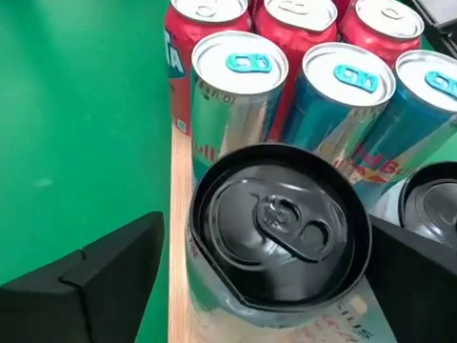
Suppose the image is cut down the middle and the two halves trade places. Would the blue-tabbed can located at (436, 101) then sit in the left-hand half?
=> Yes.
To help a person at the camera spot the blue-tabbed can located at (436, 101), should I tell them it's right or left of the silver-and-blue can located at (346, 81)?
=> Right.
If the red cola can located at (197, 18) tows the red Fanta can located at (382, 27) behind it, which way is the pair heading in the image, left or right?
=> Left.
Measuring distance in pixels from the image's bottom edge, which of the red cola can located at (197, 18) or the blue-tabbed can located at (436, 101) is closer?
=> The blue-tabbed can.
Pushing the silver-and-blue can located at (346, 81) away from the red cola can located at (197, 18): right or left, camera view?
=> Right.
